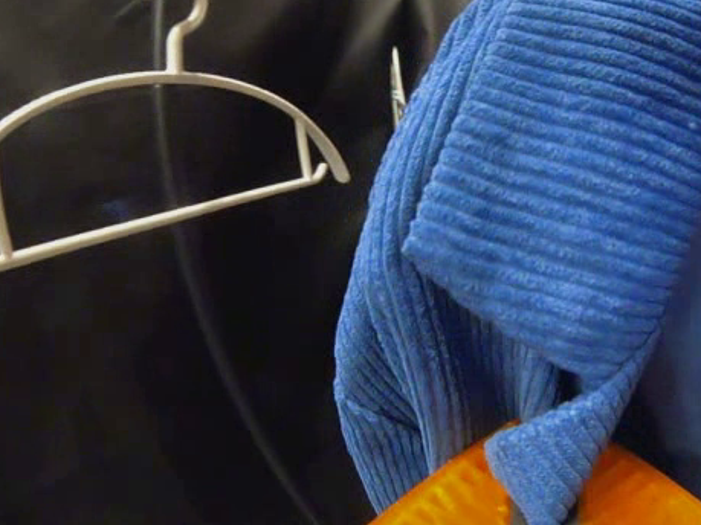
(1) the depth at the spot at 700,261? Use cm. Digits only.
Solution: 10.2
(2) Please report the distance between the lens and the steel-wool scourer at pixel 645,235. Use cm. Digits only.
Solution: steel-wool scourer not visible
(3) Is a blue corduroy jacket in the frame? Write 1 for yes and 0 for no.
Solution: 1
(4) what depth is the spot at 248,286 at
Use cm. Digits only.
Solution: 67.1
